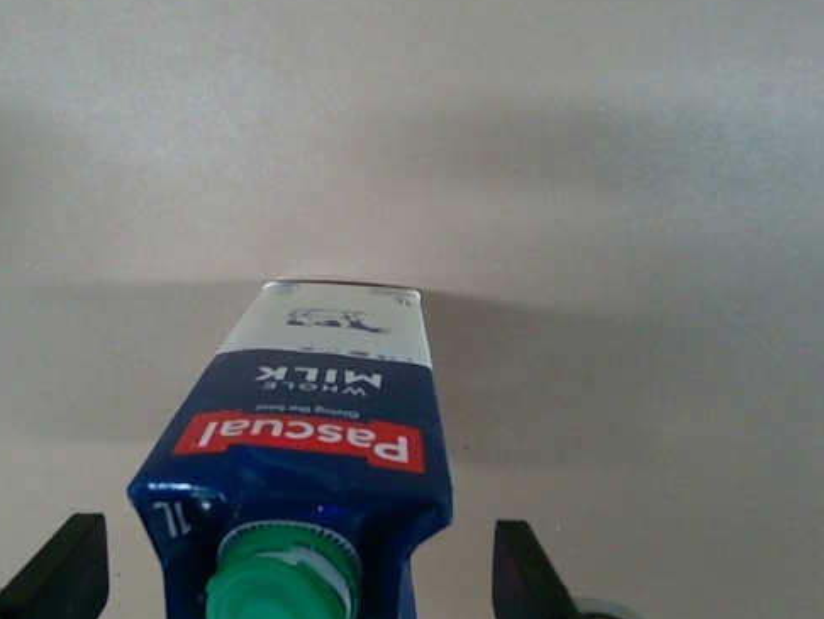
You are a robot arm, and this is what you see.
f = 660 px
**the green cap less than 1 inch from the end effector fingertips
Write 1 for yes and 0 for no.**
0

